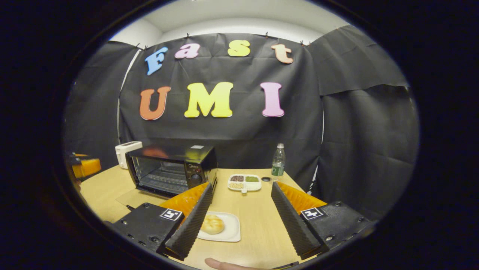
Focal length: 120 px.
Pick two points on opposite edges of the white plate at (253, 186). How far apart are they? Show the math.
Actual size ~ 16.7 cm
Opposite edges: (227, 182), (261, 182)
Apparent size = 261 - 227 = 34 px
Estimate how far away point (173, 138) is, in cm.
78.3
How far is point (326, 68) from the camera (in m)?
0.641
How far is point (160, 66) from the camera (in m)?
0.661
